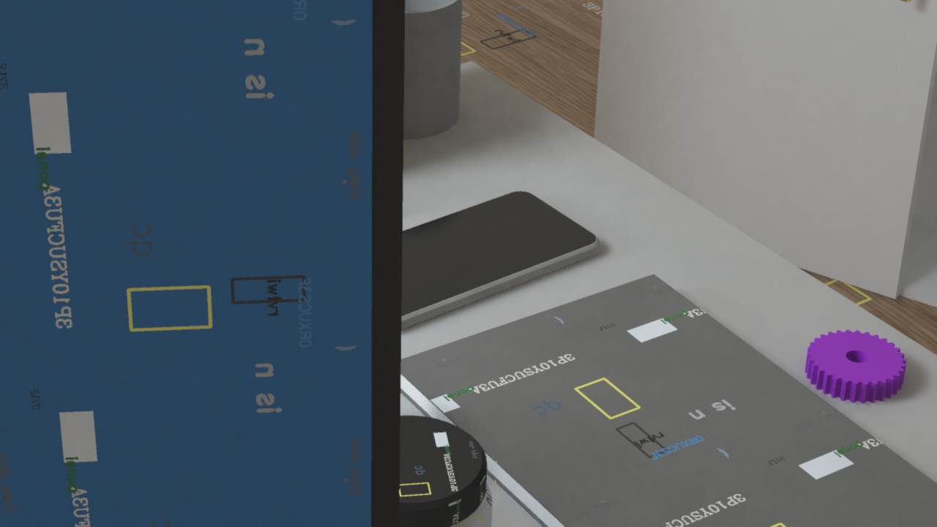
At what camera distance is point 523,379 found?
100.7 cm

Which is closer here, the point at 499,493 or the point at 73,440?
the point at 73,440

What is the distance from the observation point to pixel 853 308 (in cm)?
109.4

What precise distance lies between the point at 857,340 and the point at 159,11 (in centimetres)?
58.1

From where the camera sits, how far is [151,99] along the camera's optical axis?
564 millimetres

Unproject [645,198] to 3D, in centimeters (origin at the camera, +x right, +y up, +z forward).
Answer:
(10.3, 3.8, 119.1)

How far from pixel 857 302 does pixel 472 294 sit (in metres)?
1.240

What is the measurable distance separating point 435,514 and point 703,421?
0.253 metres

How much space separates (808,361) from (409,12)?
13.11 inches

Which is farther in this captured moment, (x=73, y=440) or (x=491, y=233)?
(x=491, y=233)

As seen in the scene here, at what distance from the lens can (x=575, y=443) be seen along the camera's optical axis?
0.963 meters

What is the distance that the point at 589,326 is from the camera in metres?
1.049

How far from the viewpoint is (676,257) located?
1.135m

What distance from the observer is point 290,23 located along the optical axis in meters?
0.557

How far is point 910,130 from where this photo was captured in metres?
2.149

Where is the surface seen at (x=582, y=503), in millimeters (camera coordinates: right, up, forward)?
(52, -109, 924)
